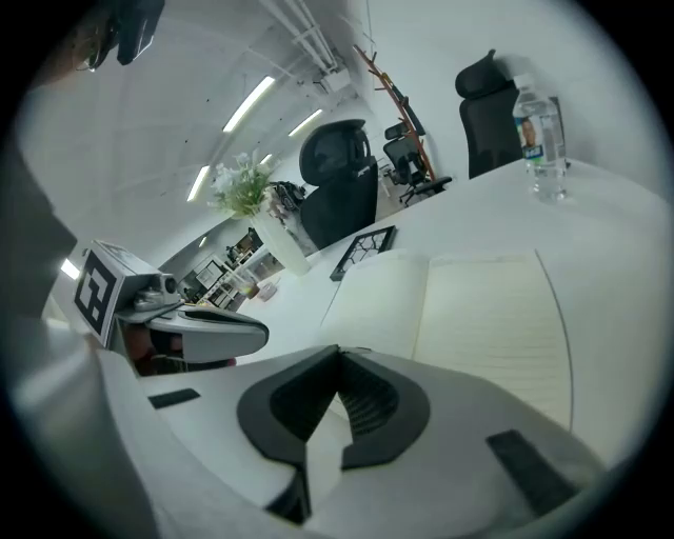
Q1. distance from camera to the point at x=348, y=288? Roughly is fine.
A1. 27 cm

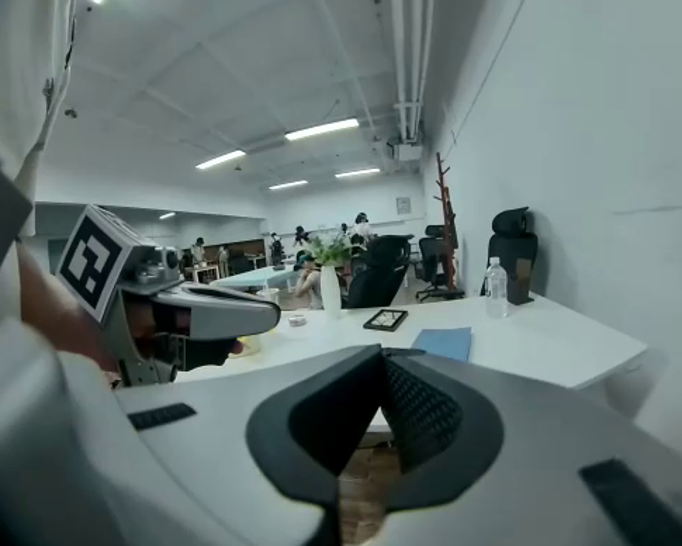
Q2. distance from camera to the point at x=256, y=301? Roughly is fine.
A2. 20 cm

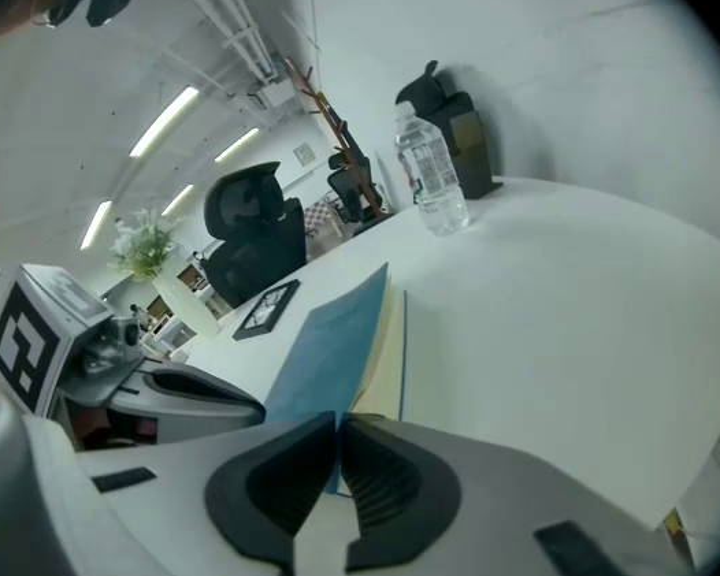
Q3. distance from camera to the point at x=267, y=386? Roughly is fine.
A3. 22 cm

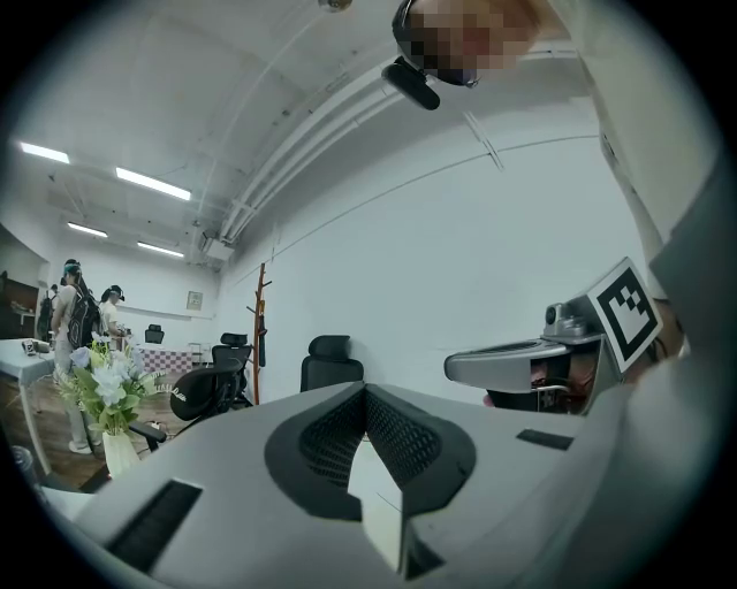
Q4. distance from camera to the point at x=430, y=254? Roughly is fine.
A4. 89 cm

